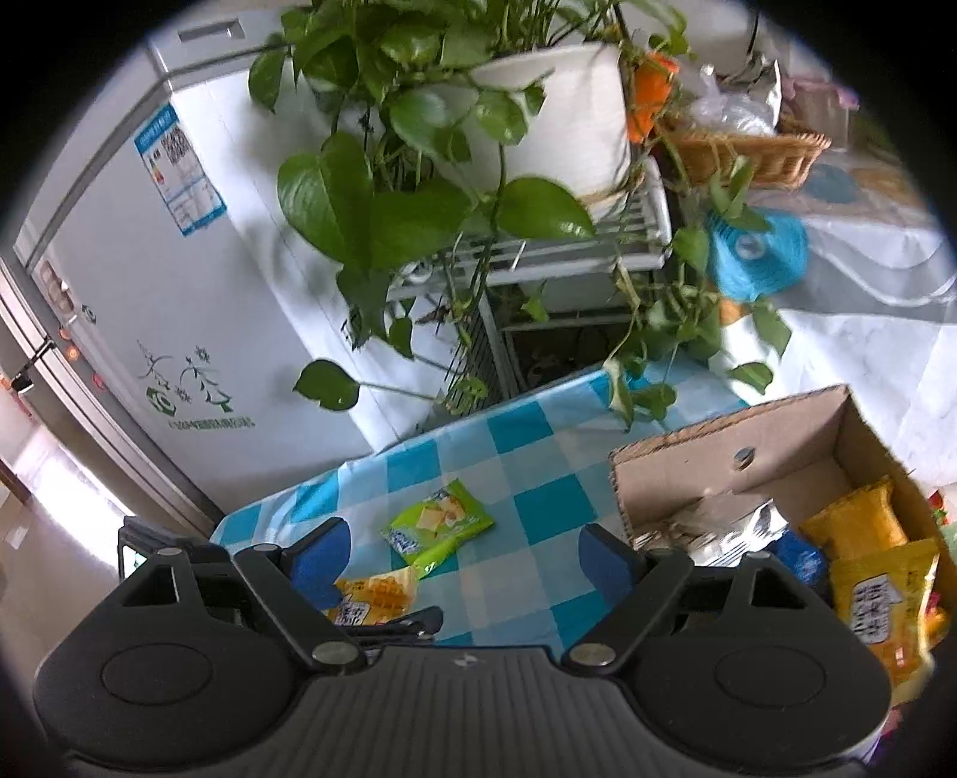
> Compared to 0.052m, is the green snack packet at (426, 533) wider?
Yes.
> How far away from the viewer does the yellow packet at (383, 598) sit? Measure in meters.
0.304m.
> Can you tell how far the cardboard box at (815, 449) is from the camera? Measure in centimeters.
24.7cm.
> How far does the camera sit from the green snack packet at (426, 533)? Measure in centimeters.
34.2cm.
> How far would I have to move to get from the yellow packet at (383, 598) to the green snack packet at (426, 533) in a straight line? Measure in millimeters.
63mm.
